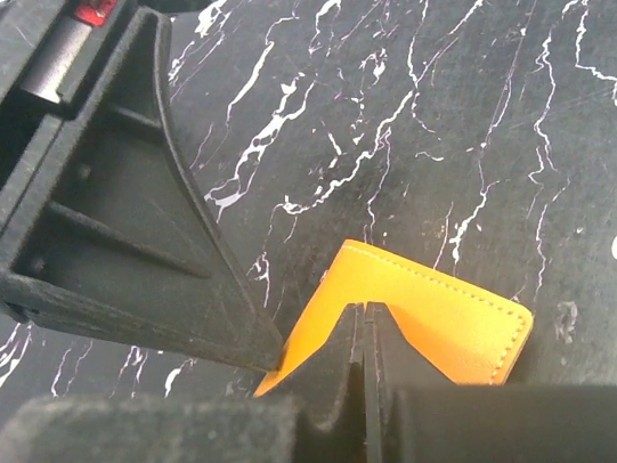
Query: what is distance between the spot at pixel (99, 141) and the orange cover located at (447, 309)
(in meters) Roughly is fine. Tell me briefly.
Result: Just about 0.11 m.
Query: Distance of the spot at pixel (501, 279) relative to the spot at pixel (17, 216)? (in meters) Roughly is fine. Tell me briefly.
Result: Roughly 0.14 m.
Query: Is it the case that the spot at pixel (99, 141) lies farther from the camera than the spot at pixel (454, 146)?
Result: Nope
Query: Could you estimate how far the orange cover located at (447, 309) is from the camera? (in meters) Roughly is fine. Tell me briefly.
Result: Around 0.14 m.
Query: Using depth, how far is the spot at pixel (454, 146) from the spot at pixel (583, 254)? (in meters) Roughly is fine. Tell me briefly.
Result: Just about 0.07 m.
Query: What depth would a depth sensor at the camera report for the spot at pixel (168, 35)? (in meters) Roughly is fine. Tell me briefly.
Result: It's 0.17 m away.
